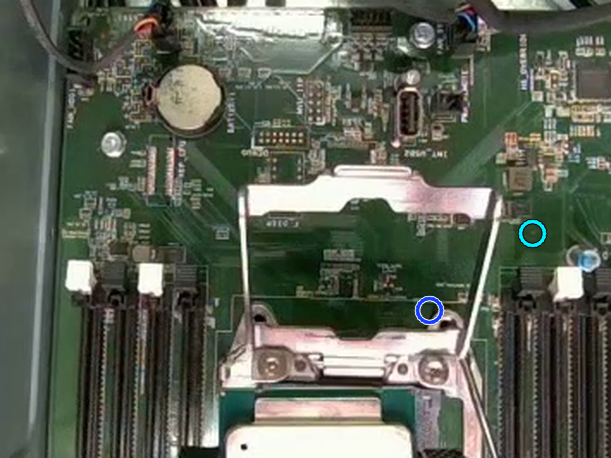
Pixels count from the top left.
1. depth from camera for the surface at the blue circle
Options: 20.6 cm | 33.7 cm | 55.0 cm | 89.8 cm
20.6 cm
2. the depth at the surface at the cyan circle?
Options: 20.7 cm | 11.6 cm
20.7 cm
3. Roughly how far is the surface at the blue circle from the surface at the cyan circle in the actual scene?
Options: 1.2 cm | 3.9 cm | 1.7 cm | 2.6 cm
3.9 cm
